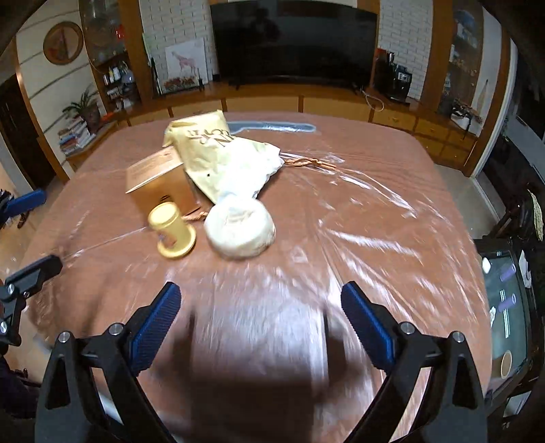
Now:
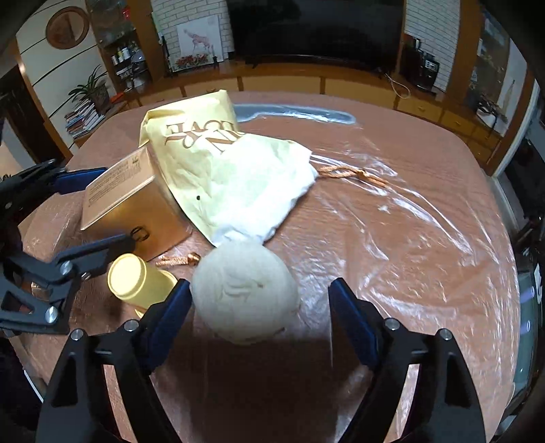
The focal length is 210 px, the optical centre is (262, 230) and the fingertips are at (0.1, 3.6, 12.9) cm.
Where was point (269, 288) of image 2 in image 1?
[256, 216]
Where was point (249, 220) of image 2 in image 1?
[240, 187]
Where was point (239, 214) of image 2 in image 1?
[234, 184]
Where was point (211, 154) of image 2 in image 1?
[217, 148]
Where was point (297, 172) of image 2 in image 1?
[270, 159]
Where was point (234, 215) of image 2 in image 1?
[231, 185]
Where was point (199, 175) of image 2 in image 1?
[209, 161]
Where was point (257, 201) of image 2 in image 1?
[245, 175]
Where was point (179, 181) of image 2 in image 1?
[195, 166]
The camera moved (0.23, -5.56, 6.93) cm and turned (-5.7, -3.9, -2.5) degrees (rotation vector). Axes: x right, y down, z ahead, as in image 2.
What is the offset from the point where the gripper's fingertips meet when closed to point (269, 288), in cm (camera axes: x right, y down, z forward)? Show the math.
Same point in image 1: (256, 216)
Lens distortion: small
Corrected for the turn = (256, 216) rotated by (5.7, 3.9, 2.5) degrees = (271, 195)
Parallax in y = 195 - 288 = -93 px
Pixels from centre = 195 - 230 = -35 px
Depth = (focal length * move down - pixels from centre * move ahead) / parallax = (210 * (-5.56) - (-35) * 6.93) / (-93) = (-1167.6 - (-242.55)) / (-93) = -925.05 / (-93) = 9.9 cm
Right of the camera = (x - centre x) * depth / focal length = (269 - 262) * 9.9 / 210 = 0.3 cm
Down from the camera = (y - centre y) * depth / focal length = (288 - 230) * 9.9 / 210 = 2.7 cm
Offset = (right, down, depth) - fingertips = (0.3, 2.7, 9.9) - (0.1, 3.6, 12.9) = (0.2, -0.9, -3.0) cm
Is that point where the fingertips would close? maybe
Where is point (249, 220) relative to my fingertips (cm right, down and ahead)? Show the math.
Same point in image 1: (240, 187)
Lens distortion: small
Corrected for the turn = (240, 187) rotated by (5.7, 3.9, 2.5) degrees = (256, 164)
Parallax in y = 164 - 220 = -56 px
Pixels from centre = 164 - 230 = -66 px
Depth = (focal length * move down - pixels from centre * move ahead) / parallax = (210 * (-5.56) - (-66) * 6.93) / (-56) = (-1167.6 - (-457.38)) / (-56) = -710.22 / (-56) = 12.7 cm
Right of the camera = (x - centre x) * depth / focal length = (249 - 262) * 12.7 / 210 = -0.8 cm
Down from the camera = (y - centre y) * depth / focal length = (220 - 230) * 12.7 / 210 = -0.6 cm
Offset = (right, down, depth) - fingertips = (-0.8, -0.6, 12.7) - (0.1, 3.6, 12.9) = (-0.9, -4.2, -0.2) cm
Is that point where the fingertips would close? no
